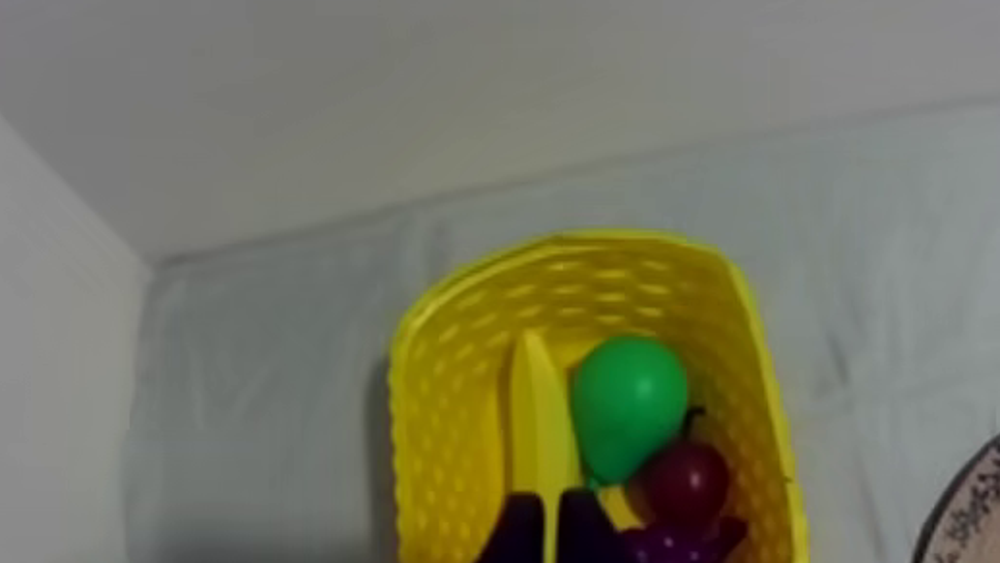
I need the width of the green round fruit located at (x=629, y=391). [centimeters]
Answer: 6.5 centimeters
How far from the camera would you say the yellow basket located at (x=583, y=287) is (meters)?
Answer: 0.431 meters
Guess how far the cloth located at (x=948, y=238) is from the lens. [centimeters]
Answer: 47.7 centimeters
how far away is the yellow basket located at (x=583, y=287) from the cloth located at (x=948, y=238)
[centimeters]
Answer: 27.7 centimeters
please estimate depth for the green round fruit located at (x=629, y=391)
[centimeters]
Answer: 41.4 centimeters
